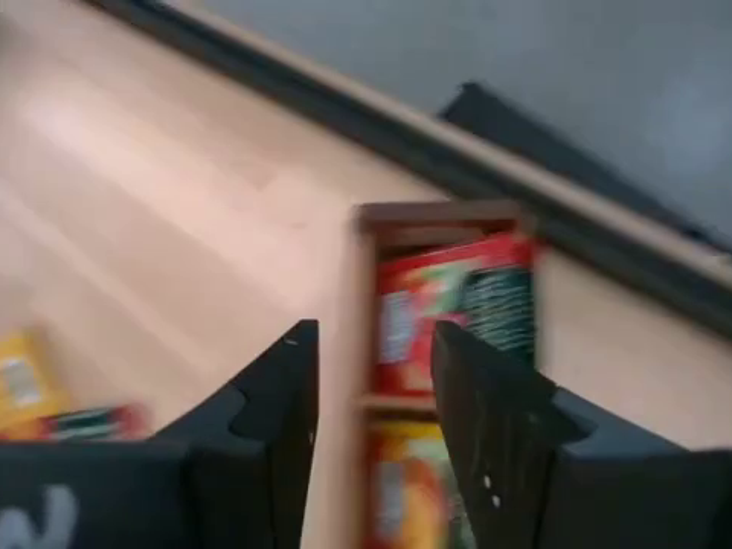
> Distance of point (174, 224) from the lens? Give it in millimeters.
299 mm.
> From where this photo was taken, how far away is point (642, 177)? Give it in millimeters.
1171 mm.
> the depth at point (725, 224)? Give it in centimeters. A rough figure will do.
112 cm.
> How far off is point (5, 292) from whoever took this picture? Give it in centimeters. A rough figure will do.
30 cm.
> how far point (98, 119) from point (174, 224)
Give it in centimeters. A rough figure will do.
11 cm.
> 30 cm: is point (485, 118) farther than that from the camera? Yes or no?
Yes.
